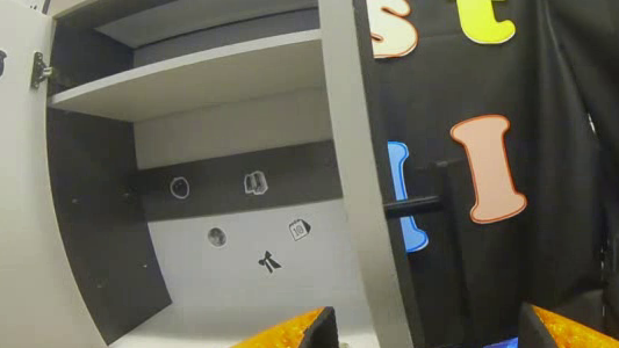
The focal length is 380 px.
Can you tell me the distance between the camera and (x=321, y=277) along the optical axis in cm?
66.6

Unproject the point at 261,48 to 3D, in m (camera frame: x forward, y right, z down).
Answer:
(0.359, -0.055, -0.141)

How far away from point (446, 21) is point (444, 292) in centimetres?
84.0

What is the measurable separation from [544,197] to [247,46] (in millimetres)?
912

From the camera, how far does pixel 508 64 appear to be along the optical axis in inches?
34.70

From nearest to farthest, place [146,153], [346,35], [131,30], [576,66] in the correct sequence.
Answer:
[346,35] → [131,30] → [146,153] → [576,66]

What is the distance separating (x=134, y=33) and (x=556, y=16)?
109.1cm

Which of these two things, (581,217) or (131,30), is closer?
(131,30)

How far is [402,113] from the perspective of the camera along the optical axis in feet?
2.921

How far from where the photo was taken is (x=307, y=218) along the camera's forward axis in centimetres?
66.5

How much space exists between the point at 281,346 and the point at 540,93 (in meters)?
1.056

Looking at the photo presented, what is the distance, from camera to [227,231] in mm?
677

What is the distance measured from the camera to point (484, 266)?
881 millimetres

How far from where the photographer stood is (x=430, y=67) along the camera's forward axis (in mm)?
894

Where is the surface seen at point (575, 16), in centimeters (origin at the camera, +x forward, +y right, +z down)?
(73.7, 68.9, -49.8)

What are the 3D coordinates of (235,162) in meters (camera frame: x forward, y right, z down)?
(0.673, -0.137, -0.021)

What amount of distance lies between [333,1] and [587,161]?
1006 mm

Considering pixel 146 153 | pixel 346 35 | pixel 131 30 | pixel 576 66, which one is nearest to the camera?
pixel 346 35

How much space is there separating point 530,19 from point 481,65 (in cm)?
26.4

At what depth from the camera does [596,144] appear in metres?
0.801

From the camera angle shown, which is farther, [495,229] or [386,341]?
[495,229]

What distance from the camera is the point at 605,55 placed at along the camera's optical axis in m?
0.659
